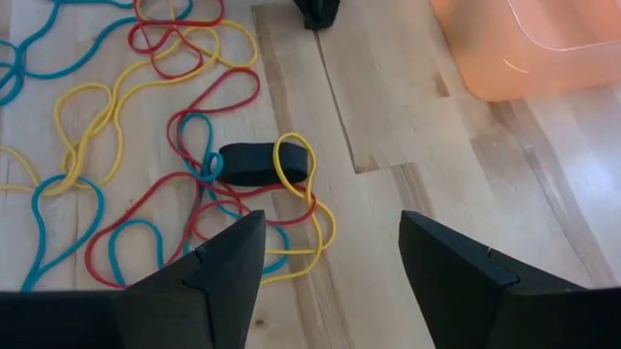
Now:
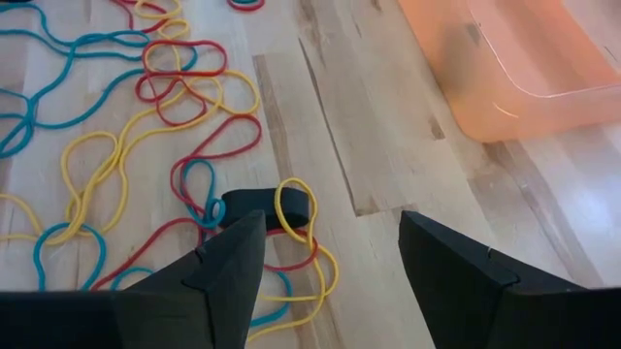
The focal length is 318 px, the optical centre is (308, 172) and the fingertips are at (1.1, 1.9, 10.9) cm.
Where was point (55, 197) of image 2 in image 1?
[50, 148]
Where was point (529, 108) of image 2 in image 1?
[541, 62]
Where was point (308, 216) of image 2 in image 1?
[307, 172]
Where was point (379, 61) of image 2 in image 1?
[384, 13]
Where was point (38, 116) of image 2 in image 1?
[27, 65]
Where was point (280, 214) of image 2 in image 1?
[279, 170]
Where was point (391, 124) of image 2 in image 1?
[394, 81]
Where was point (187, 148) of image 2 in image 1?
[184, 102]
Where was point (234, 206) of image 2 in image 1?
[232, 160]
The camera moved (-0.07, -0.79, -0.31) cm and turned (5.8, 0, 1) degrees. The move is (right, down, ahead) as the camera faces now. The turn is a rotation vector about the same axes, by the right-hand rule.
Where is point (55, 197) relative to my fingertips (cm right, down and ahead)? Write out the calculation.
In image 1: (50, 148)
Lens distortion: small, but there's too little parallax to triangulate reliably
Depth: about 20.6 cm
Right of the camera: about -16.6 cm
Down from the camera: about 1.6 cm
Offset = (right, down, depth) - fingertips = (-16.6, 1.6, 20.6) - (1.1, 1.9, 10.9) = (-17.7, -0.3, 9.7) cm
Between the fingers? no
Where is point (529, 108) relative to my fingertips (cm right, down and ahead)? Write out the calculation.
In image 1: (541, 62)
Lens distortion: small
Corrected for the turn = (541, 62) rotated by (-5.8, 0, -1) degrees = (532, 93)
Parallax in y = 93 - 108 = -15 px
Pixels from centre = 93 - 172 = -79 px
Depth = (focal length * move down - pixels from centre * move ahead) / parallax = (318 * (-0.79) - (-79) * (-0.31)) / (-15) = (-251.22 - 24.49) / (-15) = -275.71 / (-15) = 18.4 cm
Right of the camera = (x - centre x) * depth / focal length = (529 - 308) * 18.4 / 318 = 12.8 cm
Down from the camera = (y - centre y) * depth / focal length = (108 - 172) * 18.4 / 318 = -3.7 cm
Offset = (right, down, depth) - fingertips = (12.8, -3.7, 18.4) - (1.1, 1.9, 10.9) = (11.7, -5.6, 7.5) cm
Between the fingers? no
